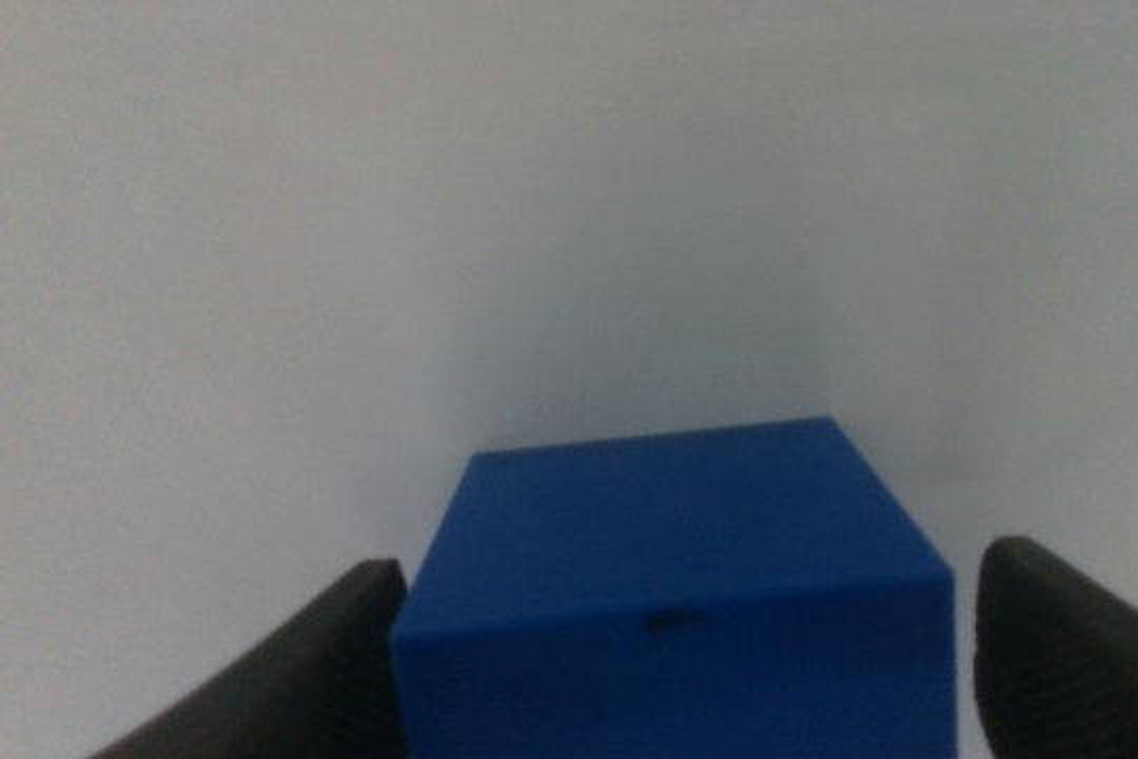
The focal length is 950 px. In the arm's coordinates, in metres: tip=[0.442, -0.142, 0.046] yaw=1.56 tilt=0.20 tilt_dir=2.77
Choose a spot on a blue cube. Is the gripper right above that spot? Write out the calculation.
Blue cube: at (675, 580)
Where the gripper would land: (714, 613)
Gap right in the picture ≈ -0.006 m
Gap up in the picture ≈ 0.014 m
Picture right, in the arm's axes = (cos(yaw), sin(yaw)) = (cos(1.56), sin(1.56)) = (0.011, 1.000)
Picture up, in the arm's axes = (-sin(yaw), cos(yaw)) = (-1.000, 0.011)
Move = gap right × picture right + gap up × picture up = -0.006 × (0.011, 1.000) + 0.014 × (-1.000, 0.011) = (-0.014, -0.006) m
Goal = tip + move = (0.442, -0.142) + (-0.014, -0.006) = (0.428, -0.148) m
Length of the move = √((-0.014)² + (-0.006)²) = 0.015 m
Lined up (within 0.02 m)? 0.015 < 0.02, so yes
